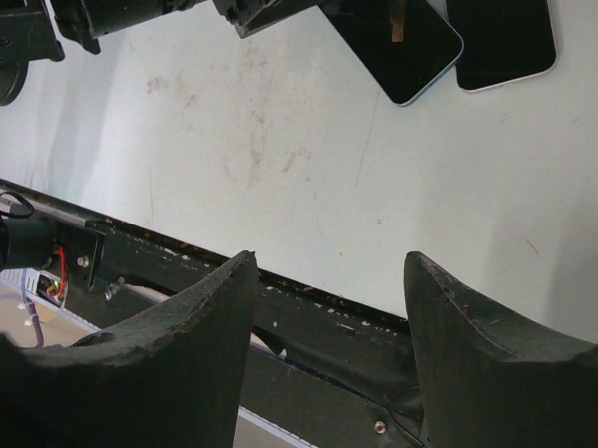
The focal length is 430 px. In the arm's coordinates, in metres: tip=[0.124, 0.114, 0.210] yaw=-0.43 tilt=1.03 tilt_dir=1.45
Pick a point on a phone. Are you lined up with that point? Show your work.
Phone: at (405, 43)
Spot straight below the gripper: (456, 247)
Gap right in the picture ≈ -0.034 m
Gap up in the picture ≈ 0.168 m
Picture right, in the arm's axes = (cos(yaw), sin(yaw)) = (cos(-0.43), sin(-0.43)) = (0.909, -0.417)
Picture up, in the arm's axes = (-sin(yaw), cos(yaw)) = (0.417, 0.909)
Move = gap right * picture right + gap up * picture up = -0.034 * (0.909, -0.417) + 0.168 * (0.417, 0.909) = (0.039, 0.167) m
Goal = tip + move = (0.124, 0.114) + (0.039, 0.167) = (0.163, 0.281) m
Distance to move = sqrt(0.039^2 + 0.167^2) = 0.171 m
Lined up (within 0.02 m)? 0.171 >= 0.02, so no
